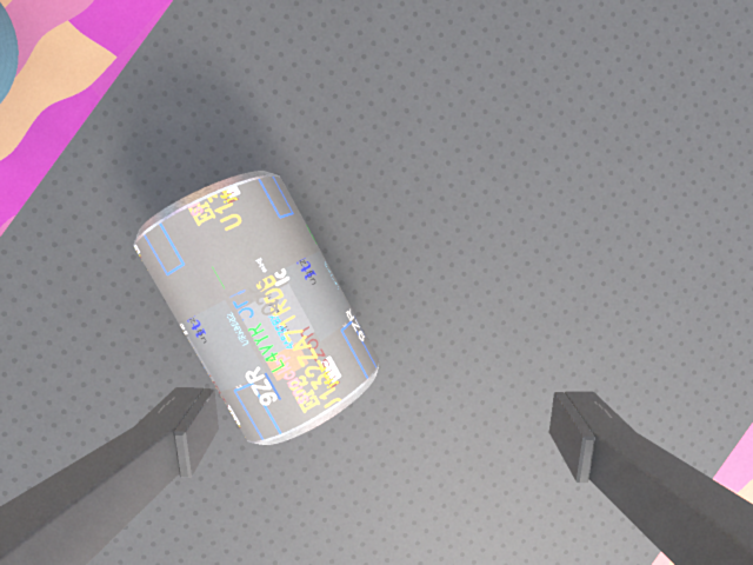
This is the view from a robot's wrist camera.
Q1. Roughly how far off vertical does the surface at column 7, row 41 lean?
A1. ~1 degree

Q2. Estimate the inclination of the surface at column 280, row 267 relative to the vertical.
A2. ~59 degrees

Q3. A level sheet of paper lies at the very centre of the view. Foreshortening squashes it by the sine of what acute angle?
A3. ~84 degrees

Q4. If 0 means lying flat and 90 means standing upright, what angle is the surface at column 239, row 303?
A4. ~2 degrees

